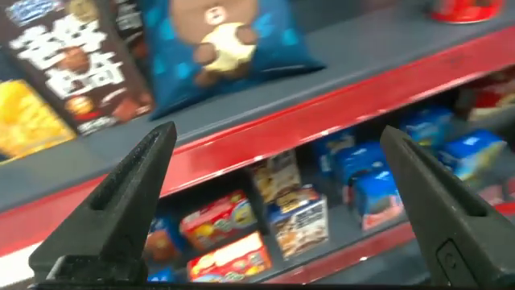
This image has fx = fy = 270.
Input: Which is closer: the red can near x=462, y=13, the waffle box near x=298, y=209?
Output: The red can
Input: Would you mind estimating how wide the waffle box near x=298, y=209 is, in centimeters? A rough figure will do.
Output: 11 cm
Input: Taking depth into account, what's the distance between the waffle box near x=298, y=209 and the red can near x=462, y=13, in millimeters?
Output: 362 mm
